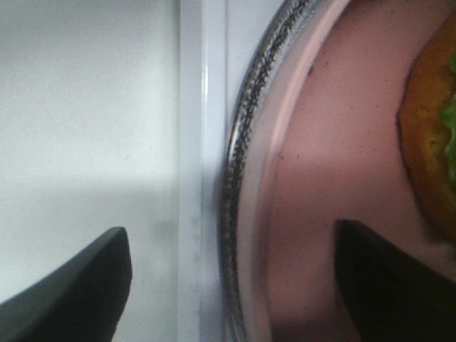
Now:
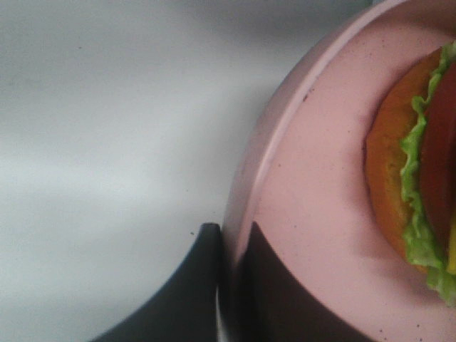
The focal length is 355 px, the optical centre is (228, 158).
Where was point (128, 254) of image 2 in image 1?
out of view
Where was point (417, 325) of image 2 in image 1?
out of view
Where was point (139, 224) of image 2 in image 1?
out of view
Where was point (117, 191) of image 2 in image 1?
out of view
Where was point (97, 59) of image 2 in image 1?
out of view
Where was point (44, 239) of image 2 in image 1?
out of view
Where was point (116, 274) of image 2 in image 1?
out of view
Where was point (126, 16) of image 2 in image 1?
out of view
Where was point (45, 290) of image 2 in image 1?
out of view
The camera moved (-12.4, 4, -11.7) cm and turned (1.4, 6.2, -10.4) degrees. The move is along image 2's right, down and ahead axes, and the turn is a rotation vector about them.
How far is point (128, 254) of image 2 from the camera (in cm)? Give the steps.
Same point in image 1: out of view, so can't triangulate
Depth ≈ 21.4 cm
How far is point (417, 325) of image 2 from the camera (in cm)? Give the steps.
Same point in image 1: out of view, so can't triangulate
Depth ≈ 16.0 cm
